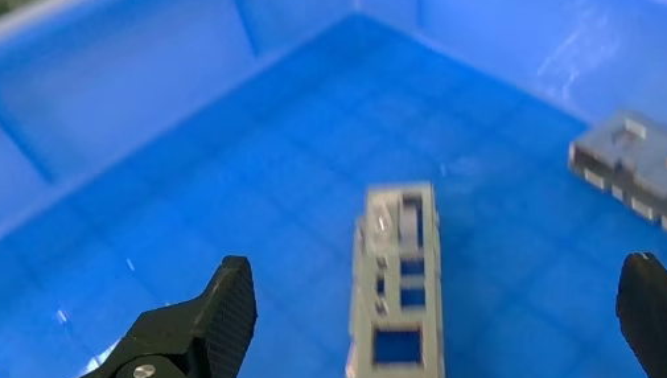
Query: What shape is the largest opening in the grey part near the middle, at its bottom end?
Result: The opening is roughly square.
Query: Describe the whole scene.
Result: The camera looks down into a blue plastic bin with raised sides. A long grey part with cut-out openings lies near the middle, and another grey part is partly in view at the right. Black gripper fingers show at the lower left and right edges.
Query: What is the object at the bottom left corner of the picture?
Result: A black gripper finger
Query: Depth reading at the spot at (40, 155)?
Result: It's roughly 28.3 centimetres from the lens.
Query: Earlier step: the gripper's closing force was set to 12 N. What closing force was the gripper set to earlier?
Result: The closing force was set to 12 N.
